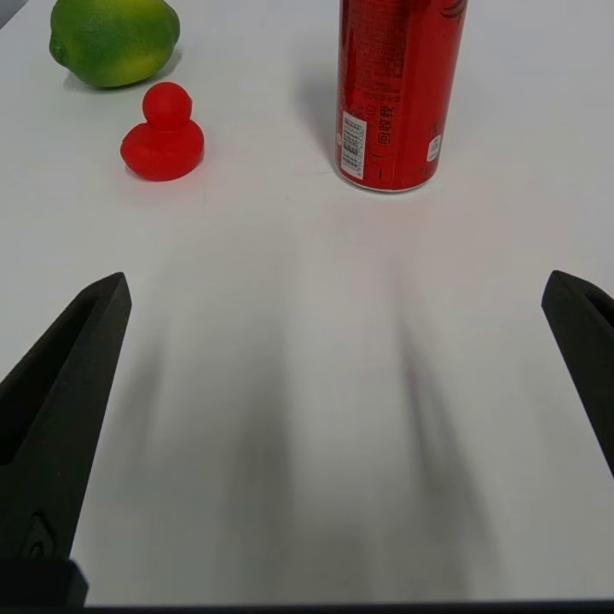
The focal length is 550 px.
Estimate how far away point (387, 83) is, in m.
0.25
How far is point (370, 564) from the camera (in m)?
0.17
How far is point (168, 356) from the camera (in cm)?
22.5
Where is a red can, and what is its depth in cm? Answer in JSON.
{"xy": [398, 32], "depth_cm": 23.6}
